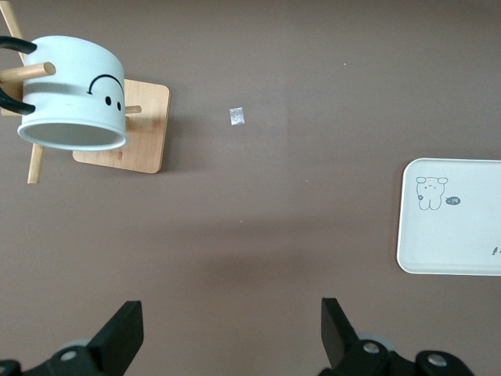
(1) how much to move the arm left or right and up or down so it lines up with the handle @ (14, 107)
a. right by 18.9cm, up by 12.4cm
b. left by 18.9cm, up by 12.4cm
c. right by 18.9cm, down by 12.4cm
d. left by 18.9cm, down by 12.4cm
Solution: b
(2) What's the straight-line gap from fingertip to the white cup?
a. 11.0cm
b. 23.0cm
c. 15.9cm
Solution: b
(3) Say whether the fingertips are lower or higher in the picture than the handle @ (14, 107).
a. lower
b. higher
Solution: a
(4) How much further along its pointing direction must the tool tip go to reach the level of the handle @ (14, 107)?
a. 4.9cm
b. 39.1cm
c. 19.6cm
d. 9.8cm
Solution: d
